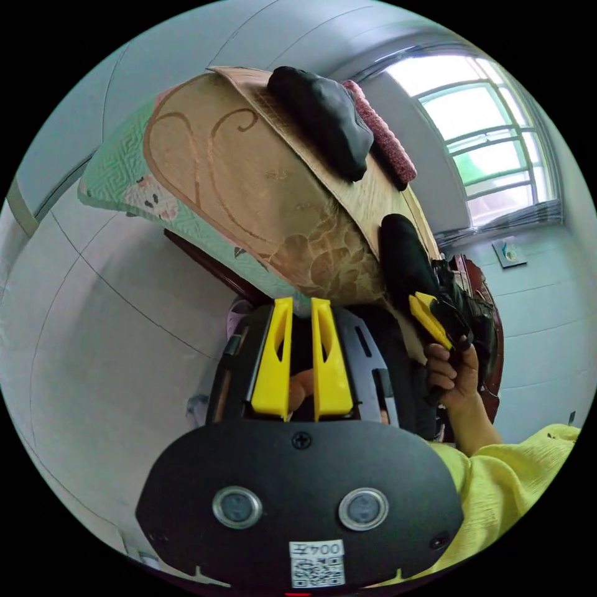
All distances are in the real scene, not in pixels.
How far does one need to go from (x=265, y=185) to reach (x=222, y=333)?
65.9 centimetres

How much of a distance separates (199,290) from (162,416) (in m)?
0.57

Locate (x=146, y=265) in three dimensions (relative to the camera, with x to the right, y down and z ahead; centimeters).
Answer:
(-64.4, -16.3, 55.6)

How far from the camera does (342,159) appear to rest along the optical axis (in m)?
0.28

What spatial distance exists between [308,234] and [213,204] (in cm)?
18.4

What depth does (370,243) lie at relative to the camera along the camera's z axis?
0.34 meters

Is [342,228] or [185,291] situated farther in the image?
[185,291]

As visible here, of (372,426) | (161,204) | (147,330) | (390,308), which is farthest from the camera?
(147,330)

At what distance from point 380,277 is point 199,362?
73.9 cm

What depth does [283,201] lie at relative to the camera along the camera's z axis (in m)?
0.27

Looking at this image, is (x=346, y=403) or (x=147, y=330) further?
(x=147, y=330)

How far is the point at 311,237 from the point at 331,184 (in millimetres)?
110

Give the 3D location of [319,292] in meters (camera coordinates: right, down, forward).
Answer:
(0.045, -0.028, 0.401)

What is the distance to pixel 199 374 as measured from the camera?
640 mm

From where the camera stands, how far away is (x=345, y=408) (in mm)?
61

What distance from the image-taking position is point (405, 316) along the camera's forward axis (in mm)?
432

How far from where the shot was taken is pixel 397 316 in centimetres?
43.3

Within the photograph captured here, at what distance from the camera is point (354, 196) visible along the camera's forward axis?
330mm

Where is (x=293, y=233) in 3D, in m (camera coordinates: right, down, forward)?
(-0.011, -0.131, 0.307)

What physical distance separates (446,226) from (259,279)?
3.33 meters

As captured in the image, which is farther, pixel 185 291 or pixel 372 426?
pixel 185 291

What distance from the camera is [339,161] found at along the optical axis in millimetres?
289

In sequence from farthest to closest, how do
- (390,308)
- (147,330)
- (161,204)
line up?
(147,330), (390,308), (161,204)
